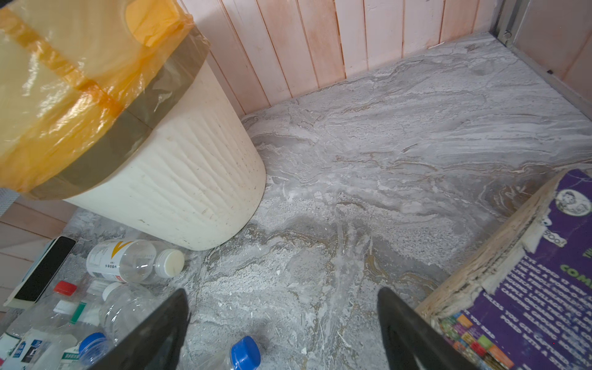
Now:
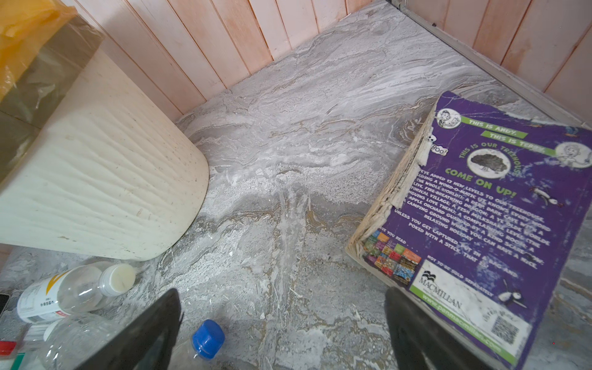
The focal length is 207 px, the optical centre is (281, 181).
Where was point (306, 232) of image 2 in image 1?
[363, 277]
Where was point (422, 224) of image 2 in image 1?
[520, 323]
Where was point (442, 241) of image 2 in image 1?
[546, 354]
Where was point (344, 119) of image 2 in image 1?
[423, 163]
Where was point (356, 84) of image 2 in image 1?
[443, 126]
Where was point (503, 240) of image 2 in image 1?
out of view
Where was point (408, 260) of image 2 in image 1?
[495, 360]
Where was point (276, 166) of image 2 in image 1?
[337, 194]
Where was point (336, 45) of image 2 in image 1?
[423, 77]
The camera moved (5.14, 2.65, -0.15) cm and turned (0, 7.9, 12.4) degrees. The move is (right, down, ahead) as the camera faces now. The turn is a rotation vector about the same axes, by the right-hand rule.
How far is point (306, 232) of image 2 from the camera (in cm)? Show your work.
In image 1: (363, 277)
Lens distortion: small
Without the rotation = (363, 277) rotated by (0, -7.9, -12.4) degrees = (349, 256)
Shift in x = 349 - 306 = 43 px
Pixels from centre = 349 - 281 = 68 px
Depth = (focal length * move right - pixels from centre * move ahead) / shift = (207 * 5.14 - 68 * (-0.15)) / 43 = (1063.98 - (-10.2)) / 43 = 1074.18 / 43 = 25.0 cm
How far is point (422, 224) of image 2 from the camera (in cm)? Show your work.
In image 1: (520, 323)
Lens distortion: small, but non-square pixels can throw off triangulation
Depth by eye: about 18.4 cm
